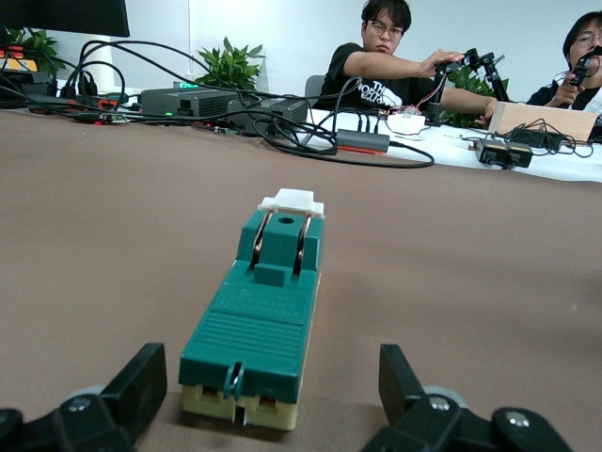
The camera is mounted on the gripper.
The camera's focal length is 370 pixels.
Q: What's the distance between point <73, 234> and the load switch at pixel <263, 321>? Tell me briefly.
A: Estimated: 0.191 meters.
Q: which one closer to camera, point <355, 150> or the load switch at pixel <263, 321>? Tell me briefly.
A: The load switch at pixel <263, 321>, by the look of it.
Q: Find the depth of point <380, 209>. Tell me briefly.
A: Approximately 0.374 meters.
